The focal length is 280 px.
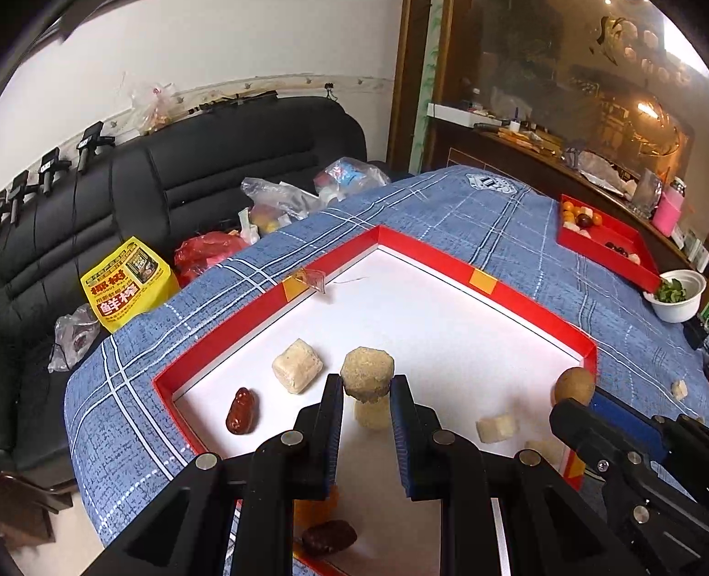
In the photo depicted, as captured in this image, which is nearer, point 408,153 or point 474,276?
point 474,276

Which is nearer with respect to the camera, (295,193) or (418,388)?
(418,388)

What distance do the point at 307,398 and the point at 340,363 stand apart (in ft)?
0.12

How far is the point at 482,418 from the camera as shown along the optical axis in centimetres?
16.3

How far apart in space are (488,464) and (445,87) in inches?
49.25

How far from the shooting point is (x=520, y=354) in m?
0.21

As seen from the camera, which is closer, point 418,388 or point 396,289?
point 418,388

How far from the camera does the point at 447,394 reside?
0.18m

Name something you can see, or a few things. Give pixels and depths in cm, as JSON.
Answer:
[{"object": "tan crumbly block", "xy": [367, 372], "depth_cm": 11.5}, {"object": "red date", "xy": [240, 411], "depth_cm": 14.6}, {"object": "big red-rimmed tray", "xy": [423, 252], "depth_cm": 27.8}, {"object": "black sofa", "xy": [198, 170], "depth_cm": 80.5}]

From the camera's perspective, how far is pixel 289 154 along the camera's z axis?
100.2 cm

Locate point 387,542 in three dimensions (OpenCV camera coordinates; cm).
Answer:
(1.7, 13.5, 10.3)

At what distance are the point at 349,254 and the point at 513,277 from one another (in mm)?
189

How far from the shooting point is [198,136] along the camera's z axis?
77.6 centimetres

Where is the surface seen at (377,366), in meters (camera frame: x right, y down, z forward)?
(0.010, 0.033, 0.116)

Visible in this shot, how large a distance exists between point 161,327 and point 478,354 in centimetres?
25.9

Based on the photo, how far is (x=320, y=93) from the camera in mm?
1097

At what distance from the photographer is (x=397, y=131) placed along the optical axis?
1.21 metres

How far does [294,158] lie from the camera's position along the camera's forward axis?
3.338 feet
